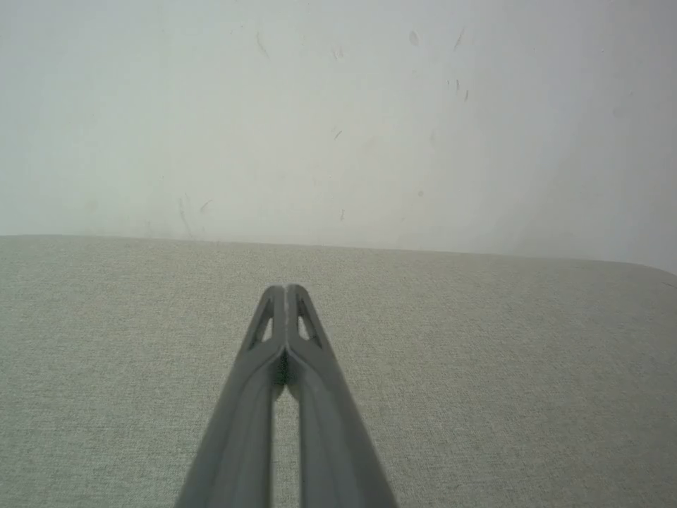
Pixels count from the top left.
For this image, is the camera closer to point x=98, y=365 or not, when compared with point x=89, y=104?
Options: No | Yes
Yes
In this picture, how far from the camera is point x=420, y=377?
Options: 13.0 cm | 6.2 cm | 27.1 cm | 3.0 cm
27.1 cm
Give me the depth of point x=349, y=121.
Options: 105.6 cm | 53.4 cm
53.4 cm
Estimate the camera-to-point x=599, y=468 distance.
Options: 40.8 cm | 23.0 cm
23.0 cm
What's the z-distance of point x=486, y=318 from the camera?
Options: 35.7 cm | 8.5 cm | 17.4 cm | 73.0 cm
35.7 cm
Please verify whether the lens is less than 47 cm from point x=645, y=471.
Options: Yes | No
Yes
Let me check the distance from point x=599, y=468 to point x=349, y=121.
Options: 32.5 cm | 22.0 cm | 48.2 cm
48.2 cm
